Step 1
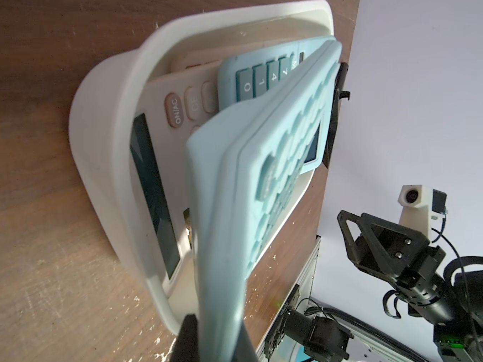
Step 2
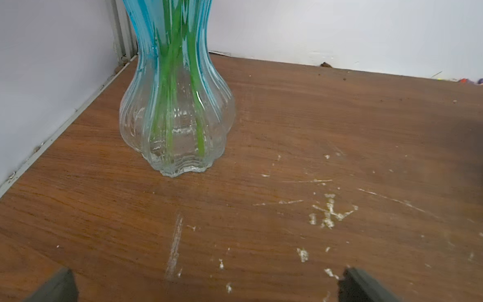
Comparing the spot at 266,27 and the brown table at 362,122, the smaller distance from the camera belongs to the brown table at 362,122.
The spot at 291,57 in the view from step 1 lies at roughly 7 inches from the camera.
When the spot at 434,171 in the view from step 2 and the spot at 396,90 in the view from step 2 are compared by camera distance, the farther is the spot at 396,90 in the view from step 2.
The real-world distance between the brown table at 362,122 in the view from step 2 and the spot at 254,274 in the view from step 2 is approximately 9 inches.
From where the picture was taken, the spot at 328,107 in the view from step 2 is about 15 inches away.
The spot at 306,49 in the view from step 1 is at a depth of 8 inches.
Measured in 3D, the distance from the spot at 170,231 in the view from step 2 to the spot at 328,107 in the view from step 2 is 10 inches.
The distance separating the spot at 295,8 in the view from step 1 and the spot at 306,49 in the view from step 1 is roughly 2 inches.
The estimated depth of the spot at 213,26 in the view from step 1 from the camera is 4 inches.
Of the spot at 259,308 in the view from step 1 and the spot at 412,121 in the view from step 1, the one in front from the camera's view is the spot at 259,308 in the view from step 1.
